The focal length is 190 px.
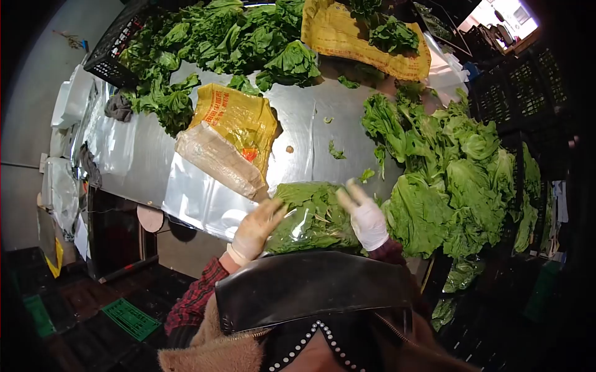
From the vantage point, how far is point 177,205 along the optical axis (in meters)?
0.632

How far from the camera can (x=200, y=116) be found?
2.142ft

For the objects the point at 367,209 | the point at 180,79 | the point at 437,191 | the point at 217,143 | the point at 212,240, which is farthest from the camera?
the point at 212,240

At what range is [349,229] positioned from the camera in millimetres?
419

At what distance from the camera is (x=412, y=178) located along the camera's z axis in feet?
1.570

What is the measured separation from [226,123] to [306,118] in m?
0.281

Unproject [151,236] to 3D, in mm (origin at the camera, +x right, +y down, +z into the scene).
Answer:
(-1315, 477, 1411)

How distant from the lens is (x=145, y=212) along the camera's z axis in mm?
1028

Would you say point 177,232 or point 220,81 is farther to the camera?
point 177,232

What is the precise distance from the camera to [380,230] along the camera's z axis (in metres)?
0.380

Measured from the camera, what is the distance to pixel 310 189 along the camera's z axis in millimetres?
472

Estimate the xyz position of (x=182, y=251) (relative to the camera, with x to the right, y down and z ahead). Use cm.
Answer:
(-96.7, 59.4, 145.1)

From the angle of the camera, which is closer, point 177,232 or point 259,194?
point 259,194

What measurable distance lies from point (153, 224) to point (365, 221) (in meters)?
1.277

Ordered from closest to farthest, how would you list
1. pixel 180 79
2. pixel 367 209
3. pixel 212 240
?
pixel 367 209
pixel 180 79
pixel 212 240

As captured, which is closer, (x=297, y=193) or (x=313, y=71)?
(x=297, y=193)

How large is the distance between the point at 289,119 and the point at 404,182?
1.412 feet

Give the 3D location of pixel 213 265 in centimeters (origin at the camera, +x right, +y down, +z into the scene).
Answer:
(-17.2, 17.8, 37.6)

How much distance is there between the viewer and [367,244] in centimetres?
38.7

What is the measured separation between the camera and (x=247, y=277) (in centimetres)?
23.9

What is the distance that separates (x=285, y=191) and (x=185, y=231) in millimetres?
1388

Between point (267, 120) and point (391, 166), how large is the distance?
45.9 cm

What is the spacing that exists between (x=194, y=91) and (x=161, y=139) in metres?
0.251
